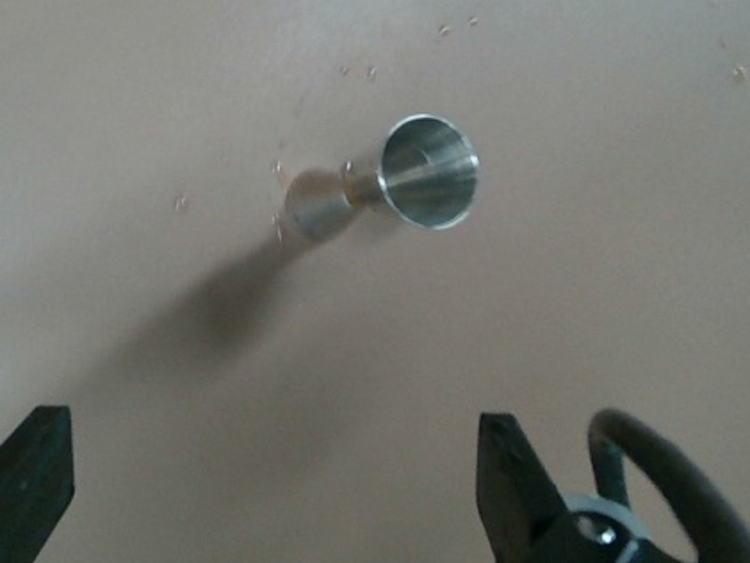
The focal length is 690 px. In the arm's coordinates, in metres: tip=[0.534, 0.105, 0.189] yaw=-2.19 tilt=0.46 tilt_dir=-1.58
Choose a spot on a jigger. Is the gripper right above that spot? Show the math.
Jigger: pixel (439, 164)
Going straight down, the gripper lands at: (154, 374)
Error right in the image ≈ 0.107 m
Error up in the image ≈ 0.092 m
Image right, in the arm's axes = (cos(yaw), sin(yaw)) = (cos(-2.19), sin(-2.19)) = (-0.580, -0.814)
Image up, in the arm's axes = (-sin(yaw), cos(yaw)) = (0.814, -0.580)
Move = error right · image right + error up · image up = 0.107 · (-0.580, -0.814) + 0.092 · (0.814, -0.580) = (0.013, -0.140) m
Target = tip + move = (0.534, 0.105) + (0.013, -0.140) = (0.547, -0.035) m
Distance to move = √(0.013² + (-0.140)²) = 0.141 m
Lined up (within 0.02 m)? 0.141 ≥ 0.02, so no
